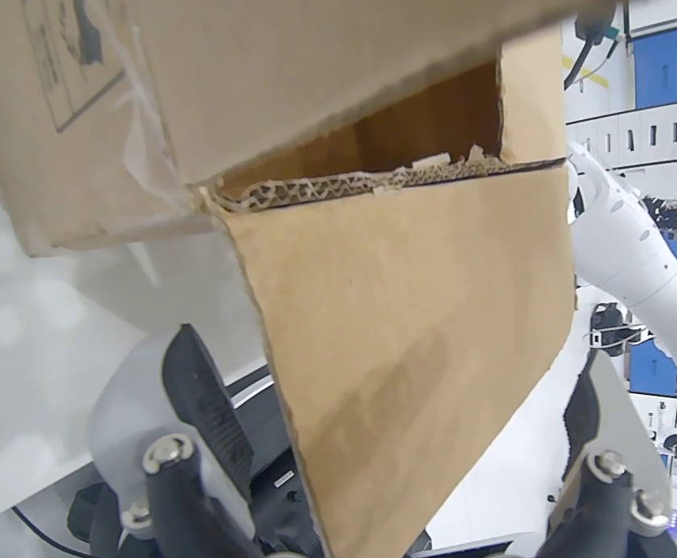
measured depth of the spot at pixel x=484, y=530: 2039 millimeters.
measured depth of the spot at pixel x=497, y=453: 2218 millimeters.
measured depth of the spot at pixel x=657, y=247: 368 millimeters.
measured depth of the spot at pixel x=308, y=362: 96 millimeters.
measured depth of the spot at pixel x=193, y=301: 253 millimeters.
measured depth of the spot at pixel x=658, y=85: 5288 millimeters.
